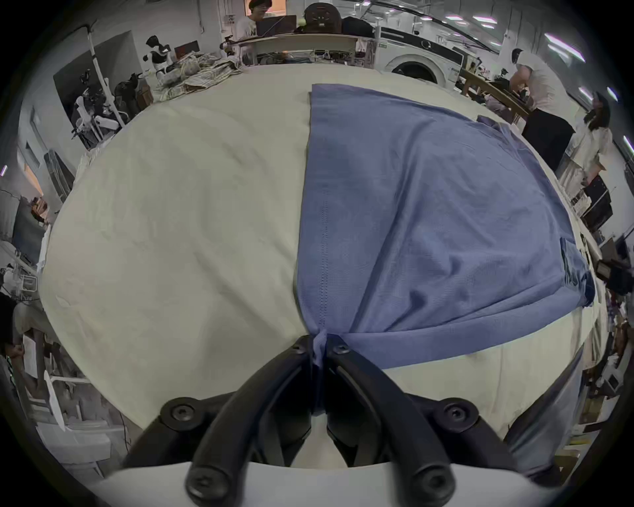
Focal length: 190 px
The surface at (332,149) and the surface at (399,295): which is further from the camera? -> the surface at (332,149)
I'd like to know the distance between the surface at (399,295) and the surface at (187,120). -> about 43.1 cm
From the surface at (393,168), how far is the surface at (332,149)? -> about 7.0 cm
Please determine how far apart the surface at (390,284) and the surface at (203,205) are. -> about 17.5 cm
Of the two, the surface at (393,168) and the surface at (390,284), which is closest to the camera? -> the surface at (390,284)
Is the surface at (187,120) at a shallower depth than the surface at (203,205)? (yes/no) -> no
